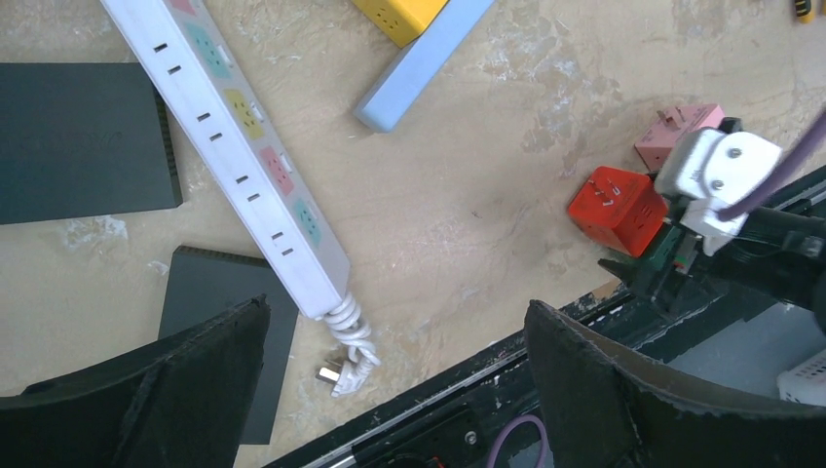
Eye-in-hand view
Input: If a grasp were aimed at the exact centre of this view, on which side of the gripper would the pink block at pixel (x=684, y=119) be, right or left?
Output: right
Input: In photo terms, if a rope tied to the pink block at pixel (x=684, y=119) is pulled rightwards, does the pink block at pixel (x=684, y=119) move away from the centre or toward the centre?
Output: away from the centre
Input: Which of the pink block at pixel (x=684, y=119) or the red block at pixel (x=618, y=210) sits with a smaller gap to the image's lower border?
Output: the red block
